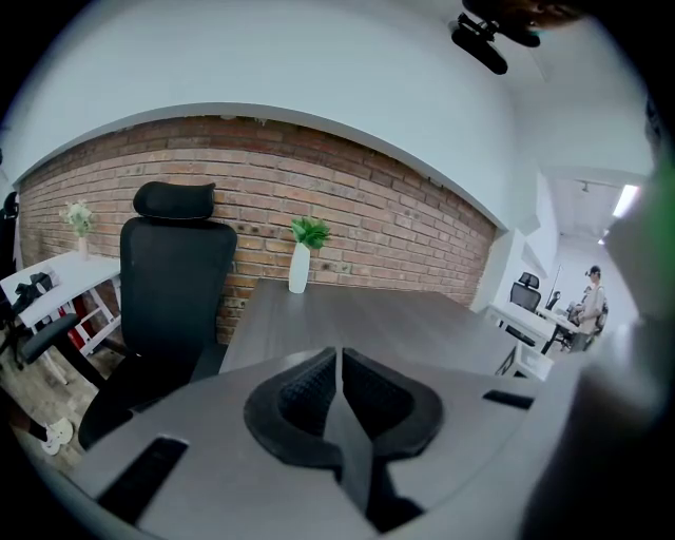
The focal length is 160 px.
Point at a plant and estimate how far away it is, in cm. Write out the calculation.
Location: (310, 233)
Edges: (293, 233), (328, 233)
Span in pixels = 328 - 293 = 35 px
Actual span ≈ 12.6 cm
Distance = focal length * actual span / span in pixels = 160 * 12.6 / 35 = 57.6 cm
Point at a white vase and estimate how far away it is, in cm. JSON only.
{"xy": [299, 272], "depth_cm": 60.4}
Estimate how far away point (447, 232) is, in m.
0.923
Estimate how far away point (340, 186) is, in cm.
66.9
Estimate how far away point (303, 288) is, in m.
0.638
